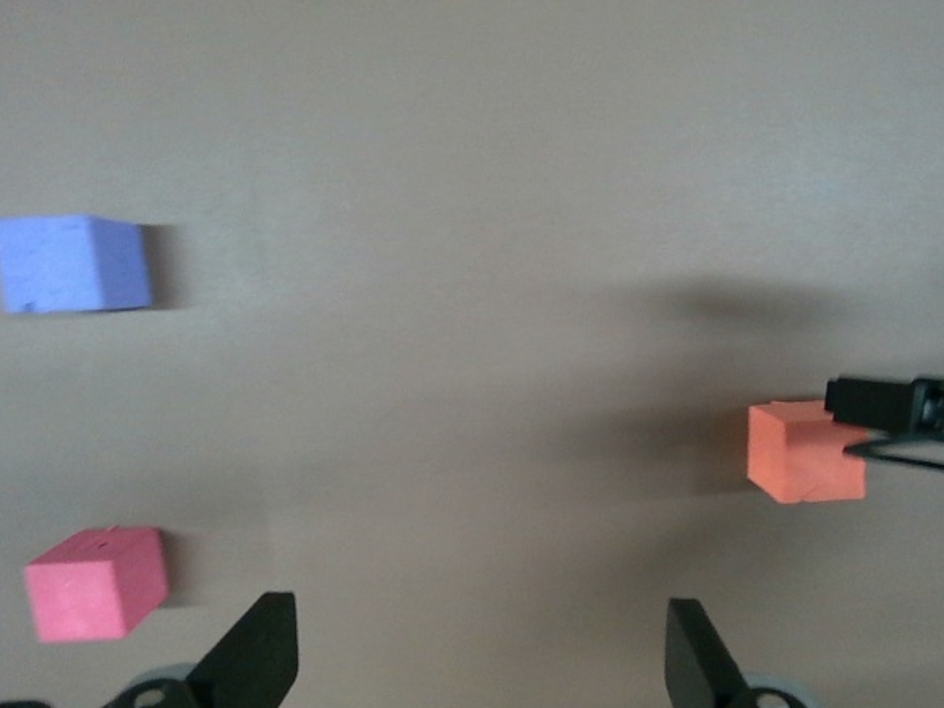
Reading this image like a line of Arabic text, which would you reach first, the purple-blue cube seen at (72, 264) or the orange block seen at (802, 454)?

the orange block

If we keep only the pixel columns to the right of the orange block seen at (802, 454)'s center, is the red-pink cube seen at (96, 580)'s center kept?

no

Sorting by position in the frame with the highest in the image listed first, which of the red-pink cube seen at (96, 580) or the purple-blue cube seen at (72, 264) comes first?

the purple-blue cube

